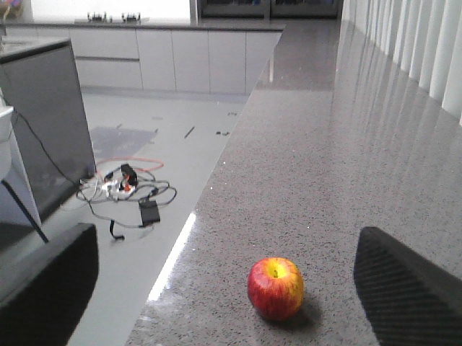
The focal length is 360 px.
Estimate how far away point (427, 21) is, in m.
1.462
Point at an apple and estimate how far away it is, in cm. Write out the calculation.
Location: (275, 287)
Endpoints: (247, 289), (304, 289)
Apparent size = 304 - 247 = 57 px
Actual size ~ 6.9 cm
Depth = focal length * actual size / apparent size = 360 * 6.9 / 57 = 43.6 cm
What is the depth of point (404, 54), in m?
1.726
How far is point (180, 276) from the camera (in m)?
0.529
